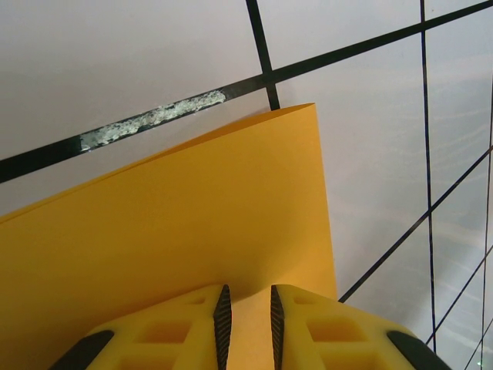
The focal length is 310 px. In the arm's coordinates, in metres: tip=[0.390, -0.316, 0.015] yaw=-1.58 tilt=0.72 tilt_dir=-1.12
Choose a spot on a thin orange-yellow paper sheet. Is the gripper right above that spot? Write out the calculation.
Thin orange-yellow paper sheet: pixel (226, 207)
Going straight down, the gripper lands at: (246, 295)
Offset right in the image ≈ -0.008 m
Offset up in the image ≈ 0.030 m
Image right, in the arm's axes = (cos(yaw), sin(yaw)) = (cos(-1.58), sin(-1.58)) = (-0.009, -1.000)
Image up, in the arm's axes = (-sin(yaw), cos(yaw)) = (1.000, -0.009)
Move = offset right × image right + offset up × image up = -0.008 × (-0.009, -1.000) + 0.030 × (1.000, -0.009) = (0.030, 0.008) m
Target = tip + move = (0.390, -0.316) + (0.030, 0.008) = (0.420, -0.308) m
Distance to move = √(0.030² + 0.008²) = 0.031 m
Lined up (within 0.02 m)? 0.031 ≥ 0.02, so no
